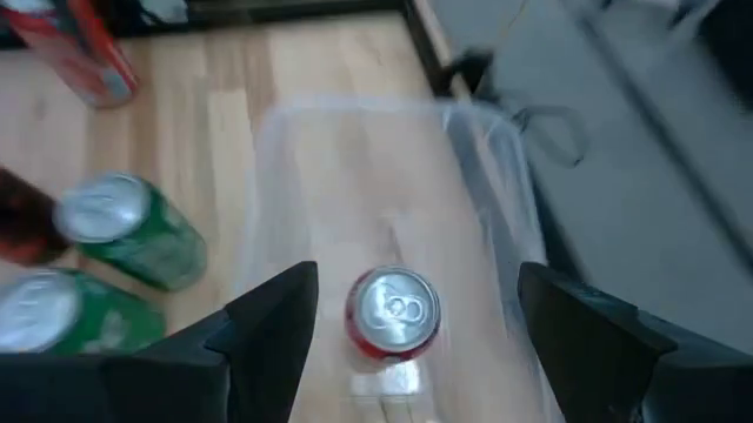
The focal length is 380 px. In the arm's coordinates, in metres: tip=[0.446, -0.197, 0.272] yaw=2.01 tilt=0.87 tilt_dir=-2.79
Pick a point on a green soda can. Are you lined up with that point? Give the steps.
Green soda can: at (68, 315)
Spot straight below the gripper: (372, 355)
Error right in the image ≈ -0.188 m
Error up in the image ≈ 0.019 m
Image right, in the arm's axes = (cos(yaw), sin(yaw)) = (cos(2.01), sin(2.01)) = (-0.425, 0.905)
Image up, in the arm's axes = (-sin(yaw), cos(yaw)) = (-0.905, -0.425)
Move = error right × image right + error up × image up = -0.188 × (-0.425, 0.905) + 0.019 × (-0.905, -0.425) = (0.063, -0.178) m
New position = tip + move = (0.446, -0.197) + (0.063, -0.178) = (0.509, -0.375) m
Length of the move = √(0.063² + (-0.178)²) = 0.189 m
Lined up (within 0.02 m)? 0.189 ≥ 0.02, so no
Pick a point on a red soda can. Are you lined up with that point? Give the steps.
Red soda can: at (59, 25)
Spot straight below the gripper: (372, 355)
Error right in the image ≈ -0.292 m
Error up in the image ≈ 0.276 m
Image right, in the arm's axes = (cos(yaw), sin(yaw)) = (cos(2.01), sin(2.01)) = (-0.425, 0.905)
Image up, in the arm's axes = (-sin(yaw), cos(yaw)) = (-0.905, -0.425)
Move = error right × image right + error up × image up = -0.292 × (-0.425, 0.905) + 0.276 × (-0.905, -0.425) = (-0.126, -0.382) m
New position = tip + move = (0.446, -0.197) + (-0.126, -0.382) = (0.320, -0.579) m
Length of the move = √((-0.126)² + (-0.382)²) = 0.402 m
Lined up (within 0.02 m)? 0.402 ≥ 0.02, so no
